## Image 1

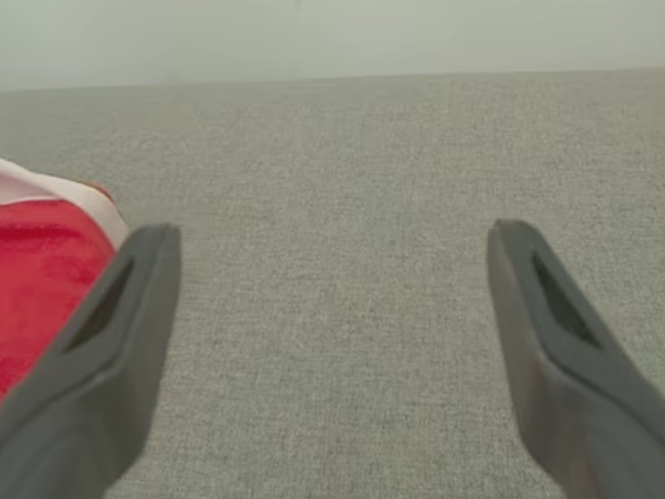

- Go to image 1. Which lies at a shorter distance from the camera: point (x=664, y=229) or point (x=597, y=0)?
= point (x=664, y=229)
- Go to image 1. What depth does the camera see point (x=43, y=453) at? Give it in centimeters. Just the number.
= 7.5
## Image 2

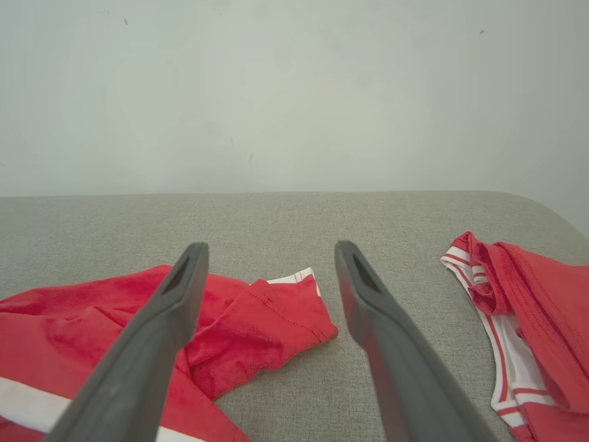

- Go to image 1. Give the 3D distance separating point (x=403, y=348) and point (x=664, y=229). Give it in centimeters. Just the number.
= 11.3
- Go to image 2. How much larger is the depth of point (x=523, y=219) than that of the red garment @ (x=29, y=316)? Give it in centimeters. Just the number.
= 17.9
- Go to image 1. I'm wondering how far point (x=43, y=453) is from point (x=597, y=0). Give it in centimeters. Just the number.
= 52.3
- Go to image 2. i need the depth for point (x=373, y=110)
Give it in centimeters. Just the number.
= 52.5
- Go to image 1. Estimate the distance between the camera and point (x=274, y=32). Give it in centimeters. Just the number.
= 56.6
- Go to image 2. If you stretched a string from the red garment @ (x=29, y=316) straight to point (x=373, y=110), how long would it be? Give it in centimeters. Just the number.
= 50.9
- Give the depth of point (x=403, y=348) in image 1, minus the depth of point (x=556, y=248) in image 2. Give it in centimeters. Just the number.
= -8.4
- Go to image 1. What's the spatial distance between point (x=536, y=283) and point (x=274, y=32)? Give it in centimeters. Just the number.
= 50.5
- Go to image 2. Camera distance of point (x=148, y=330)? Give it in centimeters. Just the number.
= 7.1
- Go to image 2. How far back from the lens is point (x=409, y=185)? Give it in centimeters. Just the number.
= 58.5
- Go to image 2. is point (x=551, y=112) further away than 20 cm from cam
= yep
